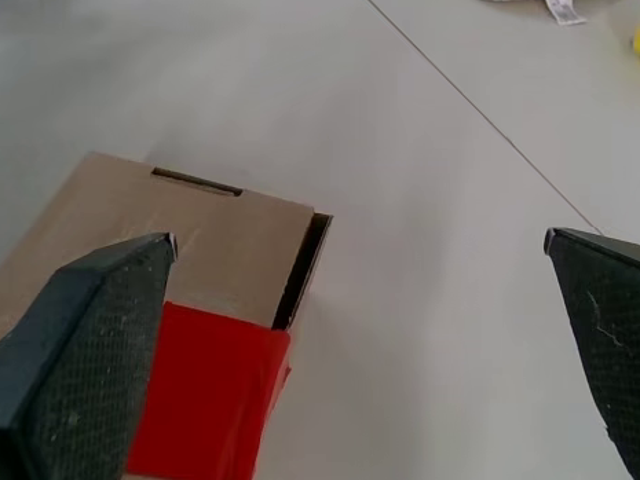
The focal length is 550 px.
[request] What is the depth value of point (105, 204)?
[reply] about 7.7in
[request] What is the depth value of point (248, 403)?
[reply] about 5.9in
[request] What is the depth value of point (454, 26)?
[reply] about 15.1in
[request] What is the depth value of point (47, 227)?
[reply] about 7.3in
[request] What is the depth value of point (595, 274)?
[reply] about 3.3in
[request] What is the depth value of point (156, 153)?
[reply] about 11.7in
